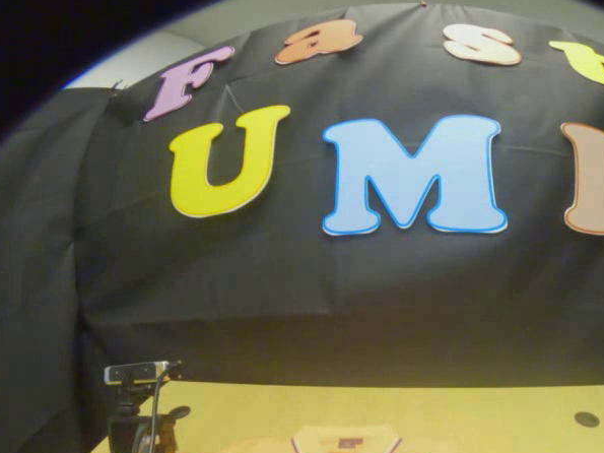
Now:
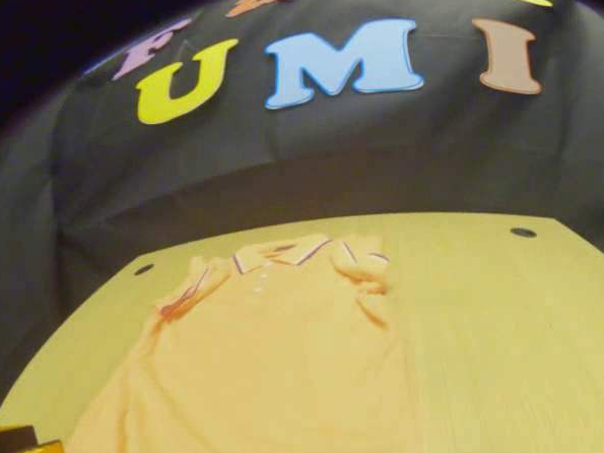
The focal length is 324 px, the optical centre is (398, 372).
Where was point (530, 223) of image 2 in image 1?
[590, 402]
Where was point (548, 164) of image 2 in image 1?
out of view
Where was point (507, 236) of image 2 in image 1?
[572, 427]
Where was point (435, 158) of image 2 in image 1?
[506, 327]
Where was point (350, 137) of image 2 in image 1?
[419, 295]
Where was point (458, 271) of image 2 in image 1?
out of view
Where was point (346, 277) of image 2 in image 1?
out of view
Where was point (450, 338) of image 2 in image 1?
out of view
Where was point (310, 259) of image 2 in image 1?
out of view
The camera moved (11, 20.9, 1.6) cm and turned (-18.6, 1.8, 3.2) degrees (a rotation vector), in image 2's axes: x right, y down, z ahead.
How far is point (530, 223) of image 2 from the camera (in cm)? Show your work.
In image 1: (590, 402)
Lens distortion: too large to triangulate
Depth ≈ 60.0 cm
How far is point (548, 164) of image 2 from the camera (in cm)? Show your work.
In image 1: out of view, so can't triangulate
Depth ≈ 53.7 cm
